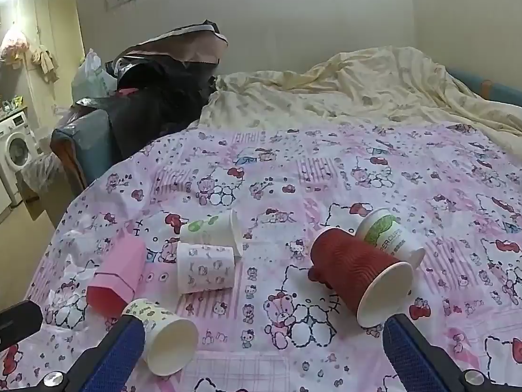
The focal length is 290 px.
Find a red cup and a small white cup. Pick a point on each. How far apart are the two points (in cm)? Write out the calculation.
Red cup: pixel (373, 283), depth ≈ 27.6 cm
Small white cup: pixel (171, 343), depth ≈ 28.0 cm
Offset across the image ≈ 21.8 cm
Depth offset = 28.0 - 27.6 = 0.4 cm
Distance = √(offset across the image² + depth offset²) = √(21.8² + 0.4²) = 21.8 cm
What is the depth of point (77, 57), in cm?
249.0
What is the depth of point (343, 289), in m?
0.315
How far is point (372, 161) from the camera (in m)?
0.622
